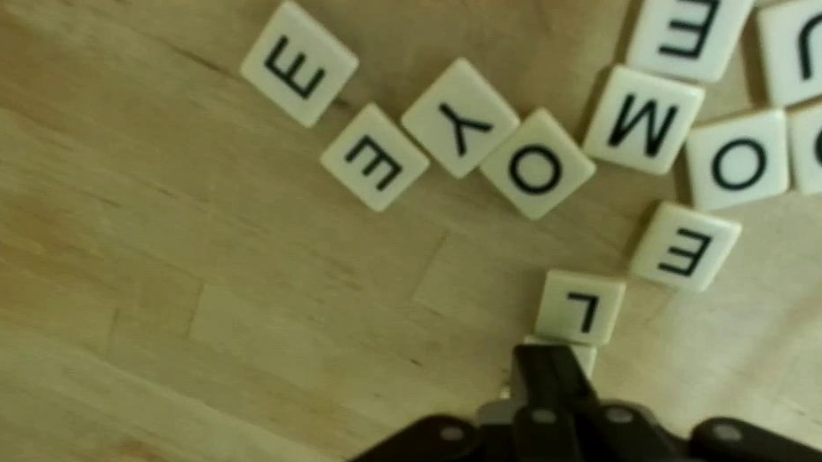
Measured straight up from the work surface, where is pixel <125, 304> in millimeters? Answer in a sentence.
It's 0 mm up.
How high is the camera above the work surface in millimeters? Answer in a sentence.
The camera is at 141 mm.
